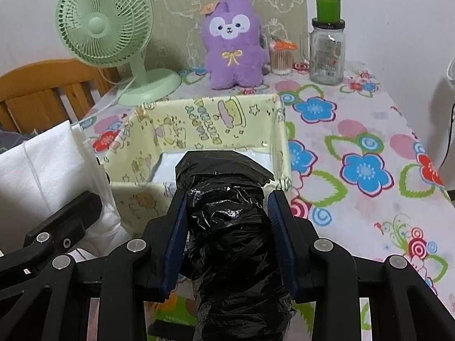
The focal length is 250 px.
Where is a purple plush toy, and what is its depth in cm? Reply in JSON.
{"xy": [236, 59], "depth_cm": 52.3}
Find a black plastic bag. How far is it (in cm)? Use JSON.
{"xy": [243, 301], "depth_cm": 8.9}
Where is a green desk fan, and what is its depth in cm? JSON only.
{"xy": [106, 7], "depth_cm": 39.3}
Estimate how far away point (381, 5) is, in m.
0.505
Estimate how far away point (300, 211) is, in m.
0.284
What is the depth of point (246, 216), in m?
0.106
